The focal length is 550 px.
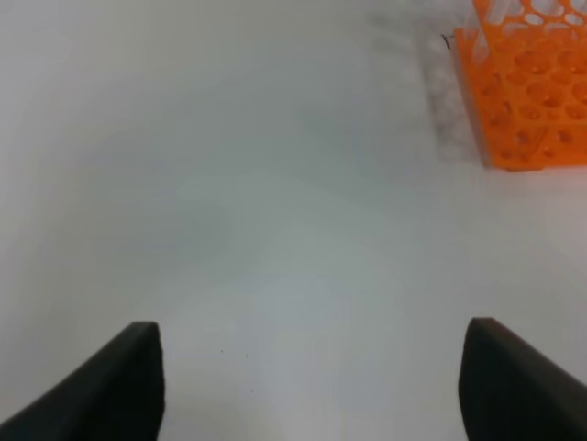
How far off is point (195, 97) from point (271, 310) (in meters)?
0.208

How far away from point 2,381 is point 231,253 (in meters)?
0.163

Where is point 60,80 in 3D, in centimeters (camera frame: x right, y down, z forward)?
(-20.6, -12.4, 48.6)

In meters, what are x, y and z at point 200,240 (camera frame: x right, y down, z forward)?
(-0.071, 0.012, 0.404)

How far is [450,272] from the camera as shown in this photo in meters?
0.399

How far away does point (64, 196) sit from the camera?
16.61 inches

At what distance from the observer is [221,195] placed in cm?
42.6

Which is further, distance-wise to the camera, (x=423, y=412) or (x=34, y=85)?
(x=34, y=85)

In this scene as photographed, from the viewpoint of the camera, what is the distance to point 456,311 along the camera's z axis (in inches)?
15.07

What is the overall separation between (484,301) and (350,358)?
0.105 m

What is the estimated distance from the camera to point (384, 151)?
17.88 inches

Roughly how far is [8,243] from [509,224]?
366 mm

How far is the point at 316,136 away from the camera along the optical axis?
1.509 ft

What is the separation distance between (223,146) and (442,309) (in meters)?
0.212

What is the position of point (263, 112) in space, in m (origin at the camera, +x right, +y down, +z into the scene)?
(-0.029, -0.094, 0.472)

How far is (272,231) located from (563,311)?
0.691 ft

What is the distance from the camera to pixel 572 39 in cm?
43.5

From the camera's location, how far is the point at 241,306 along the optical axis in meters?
0.376

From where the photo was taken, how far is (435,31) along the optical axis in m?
0.534

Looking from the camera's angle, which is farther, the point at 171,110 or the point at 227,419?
the point at 171,110
